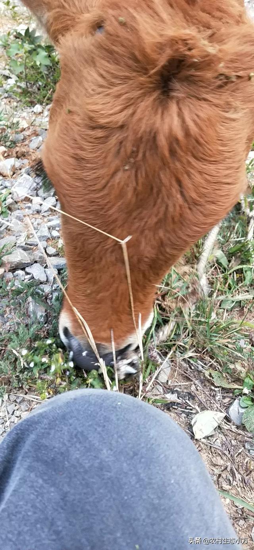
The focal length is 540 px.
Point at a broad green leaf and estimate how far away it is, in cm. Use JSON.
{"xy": [221, 380], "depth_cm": 90.2}
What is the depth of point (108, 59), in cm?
61.2
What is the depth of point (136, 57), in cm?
59.3
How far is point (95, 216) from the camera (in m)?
0.626
